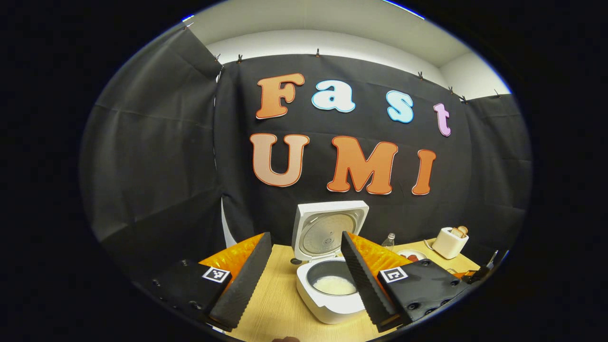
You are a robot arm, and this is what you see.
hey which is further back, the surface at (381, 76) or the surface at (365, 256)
The surface at (381, 76).
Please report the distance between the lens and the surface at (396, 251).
About 25.1 inches.
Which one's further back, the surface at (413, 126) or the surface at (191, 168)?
The surface at (413, 126).
